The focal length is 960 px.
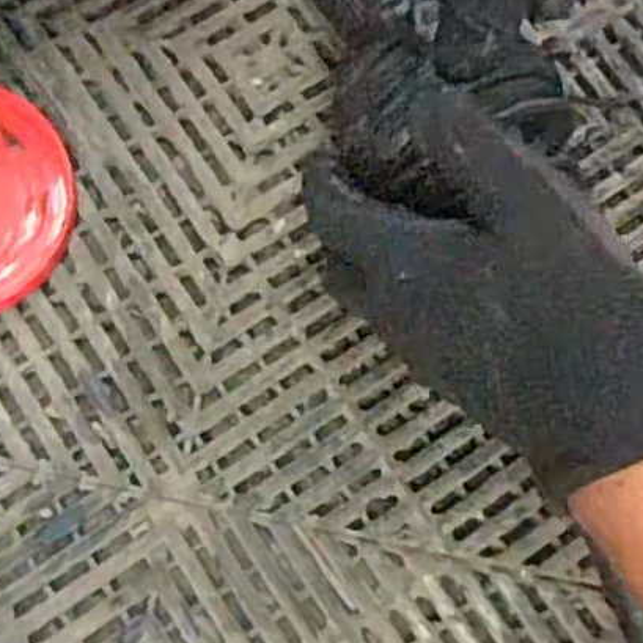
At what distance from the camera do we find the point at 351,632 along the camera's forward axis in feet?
1.268

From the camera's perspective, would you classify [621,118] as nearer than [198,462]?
No

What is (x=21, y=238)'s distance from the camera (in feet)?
1.303

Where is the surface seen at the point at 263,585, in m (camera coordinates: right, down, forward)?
(-0.024, 0.107, 0.388)

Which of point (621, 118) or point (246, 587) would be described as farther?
point (621, 118)

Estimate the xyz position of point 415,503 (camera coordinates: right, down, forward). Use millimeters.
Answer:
(38, 75, 402)

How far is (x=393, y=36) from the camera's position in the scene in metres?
0.365

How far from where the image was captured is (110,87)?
427 millimetres

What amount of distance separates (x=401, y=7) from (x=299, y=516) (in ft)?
0.667

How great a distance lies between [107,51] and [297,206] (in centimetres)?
11.3

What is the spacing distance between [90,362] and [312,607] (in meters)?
0.136

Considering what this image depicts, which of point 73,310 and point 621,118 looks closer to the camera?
point 73,310

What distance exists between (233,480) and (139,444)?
4.2cm

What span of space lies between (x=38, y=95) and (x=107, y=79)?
32mm

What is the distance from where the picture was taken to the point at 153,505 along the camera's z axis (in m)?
0.385

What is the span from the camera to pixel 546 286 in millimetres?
299

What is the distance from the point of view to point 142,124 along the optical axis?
1.393 feet

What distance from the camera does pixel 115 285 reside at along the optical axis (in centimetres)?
40.8

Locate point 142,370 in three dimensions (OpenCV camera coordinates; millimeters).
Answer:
(-77, 21, 406)

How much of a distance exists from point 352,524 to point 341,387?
0.187ft

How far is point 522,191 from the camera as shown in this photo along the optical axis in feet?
0.988
